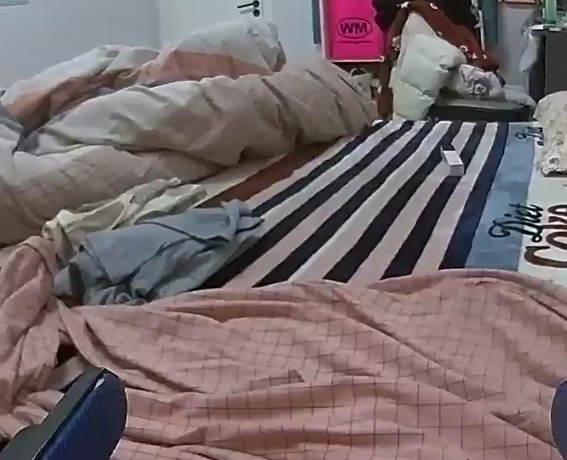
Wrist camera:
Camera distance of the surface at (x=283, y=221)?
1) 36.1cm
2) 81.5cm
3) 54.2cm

2

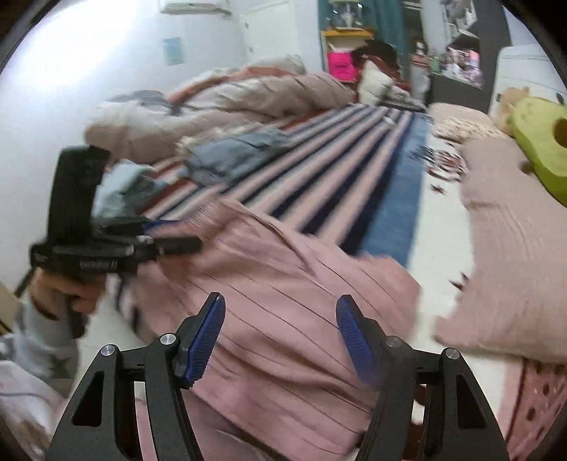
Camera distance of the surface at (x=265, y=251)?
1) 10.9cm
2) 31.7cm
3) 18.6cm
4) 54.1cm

3

